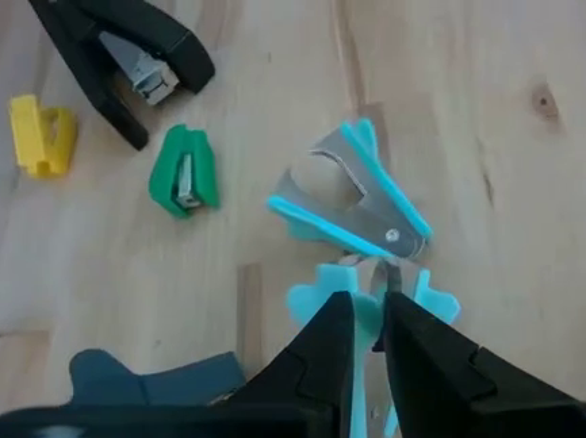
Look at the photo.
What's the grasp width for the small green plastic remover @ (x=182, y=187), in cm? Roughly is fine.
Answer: 3 centimeters
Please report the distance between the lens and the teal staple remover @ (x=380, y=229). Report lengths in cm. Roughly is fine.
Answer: 15 centimeters
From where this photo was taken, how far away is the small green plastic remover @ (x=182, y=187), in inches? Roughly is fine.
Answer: 7 inches
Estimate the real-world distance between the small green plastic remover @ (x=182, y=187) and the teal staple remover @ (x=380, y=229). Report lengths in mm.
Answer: 88 millimeters
